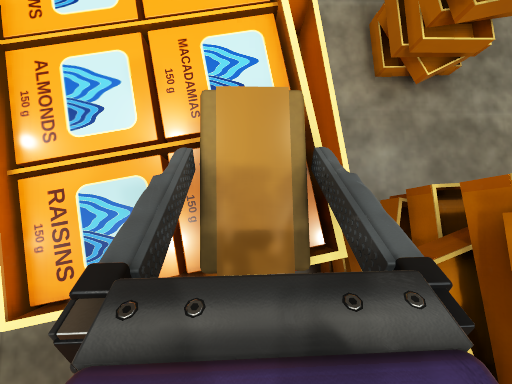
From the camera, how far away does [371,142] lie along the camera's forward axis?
116.9 cm

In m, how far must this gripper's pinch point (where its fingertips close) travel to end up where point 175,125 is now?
0.10

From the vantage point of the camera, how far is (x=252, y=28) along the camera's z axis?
0.24 metres

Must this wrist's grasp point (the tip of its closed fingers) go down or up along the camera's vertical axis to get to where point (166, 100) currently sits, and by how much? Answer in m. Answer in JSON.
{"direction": "up", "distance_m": 0.064}

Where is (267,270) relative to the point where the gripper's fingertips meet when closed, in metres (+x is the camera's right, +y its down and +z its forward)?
(0.009, 0.071, -0.018)

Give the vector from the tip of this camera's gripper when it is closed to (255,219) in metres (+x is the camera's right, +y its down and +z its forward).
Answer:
(0.001, 0.040, -0.015)

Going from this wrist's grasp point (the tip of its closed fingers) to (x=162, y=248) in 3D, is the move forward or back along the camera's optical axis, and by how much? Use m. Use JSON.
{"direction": "back", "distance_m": 0.069}

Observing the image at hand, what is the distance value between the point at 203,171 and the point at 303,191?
0.07 metres

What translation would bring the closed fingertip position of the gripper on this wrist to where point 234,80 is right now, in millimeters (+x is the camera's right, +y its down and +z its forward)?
(-20, -86, 69)

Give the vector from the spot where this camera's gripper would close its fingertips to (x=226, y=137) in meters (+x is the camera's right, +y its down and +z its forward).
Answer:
(-0.018, -0.012, -0.011)

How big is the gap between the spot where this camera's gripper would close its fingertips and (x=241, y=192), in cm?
2.8

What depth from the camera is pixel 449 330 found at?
2.04 inches

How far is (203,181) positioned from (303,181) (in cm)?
6.4

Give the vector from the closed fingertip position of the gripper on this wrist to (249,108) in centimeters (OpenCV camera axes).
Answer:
(-0.3, -3.2, -0.9)

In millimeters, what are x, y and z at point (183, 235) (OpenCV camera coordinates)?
(-65, 39, 217)

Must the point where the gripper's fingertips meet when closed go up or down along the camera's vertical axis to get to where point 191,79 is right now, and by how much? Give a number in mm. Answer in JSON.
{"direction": "up", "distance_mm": 86}

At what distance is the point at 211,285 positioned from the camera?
0.06 m

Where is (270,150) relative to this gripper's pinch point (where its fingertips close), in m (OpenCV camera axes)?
(0.011, -0.004, -0.011)

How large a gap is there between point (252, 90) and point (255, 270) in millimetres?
116

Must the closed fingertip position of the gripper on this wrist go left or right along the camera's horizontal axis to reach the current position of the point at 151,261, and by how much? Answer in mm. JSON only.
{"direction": "left", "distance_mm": 36}
